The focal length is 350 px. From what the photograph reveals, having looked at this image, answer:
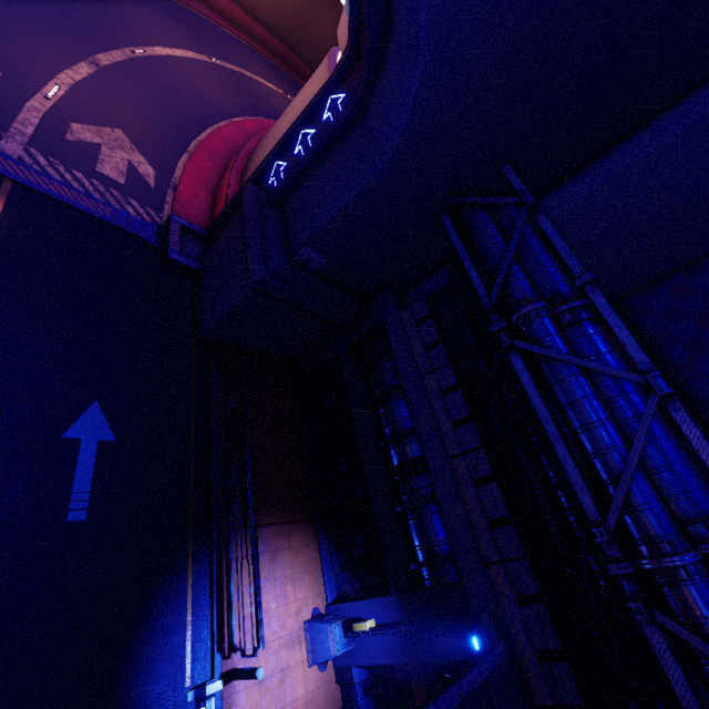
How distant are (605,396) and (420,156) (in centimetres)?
699

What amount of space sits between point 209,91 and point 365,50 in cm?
1868

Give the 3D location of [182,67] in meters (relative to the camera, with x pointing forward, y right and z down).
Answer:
(21.42, -10.41, -17.37)

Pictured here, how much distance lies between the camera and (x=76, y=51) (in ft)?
49.9

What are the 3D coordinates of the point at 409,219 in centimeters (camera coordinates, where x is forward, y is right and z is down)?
(1050, 162, -399)

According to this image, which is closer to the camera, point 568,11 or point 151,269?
point 568,11

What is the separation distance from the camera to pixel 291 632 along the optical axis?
10.0 m

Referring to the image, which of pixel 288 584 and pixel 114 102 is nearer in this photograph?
pixel 288 584

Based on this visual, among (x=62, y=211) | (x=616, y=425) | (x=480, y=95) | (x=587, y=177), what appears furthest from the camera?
(x=62, y=211)

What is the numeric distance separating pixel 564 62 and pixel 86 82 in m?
17.9

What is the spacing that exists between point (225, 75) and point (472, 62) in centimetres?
2581

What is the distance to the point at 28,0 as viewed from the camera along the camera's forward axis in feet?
47.6

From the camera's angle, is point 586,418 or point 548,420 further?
point 548,420

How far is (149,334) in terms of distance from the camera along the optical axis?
37.4ft

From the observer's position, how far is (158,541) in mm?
8883

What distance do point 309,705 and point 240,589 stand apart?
3.55 meters

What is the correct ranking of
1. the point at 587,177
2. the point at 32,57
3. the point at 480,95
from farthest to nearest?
1. the point at 32,57
2. the point at 587,177
3. the point at 480,95

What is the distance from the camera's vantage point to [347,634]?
9.93 meters

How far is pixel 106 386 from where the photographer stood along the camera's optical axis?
31.9 ft

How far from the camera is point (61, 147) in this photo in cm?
1230

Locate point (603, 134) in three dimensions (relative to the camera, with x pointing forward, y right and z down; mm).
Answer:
(9406, 6599, -5835)

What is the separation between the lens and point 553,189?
34.8ft

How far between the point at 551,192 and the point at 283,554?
13.7 meters
